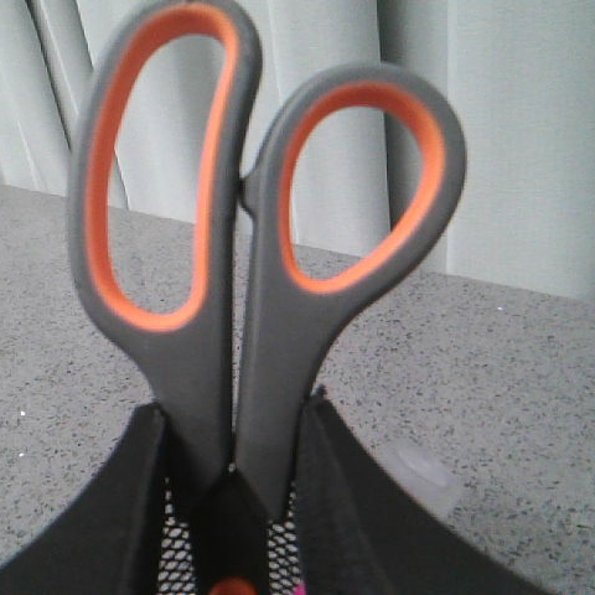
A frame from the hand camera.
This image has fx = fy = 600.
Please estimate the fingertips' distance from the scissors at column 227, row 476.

approx 1.4 cm

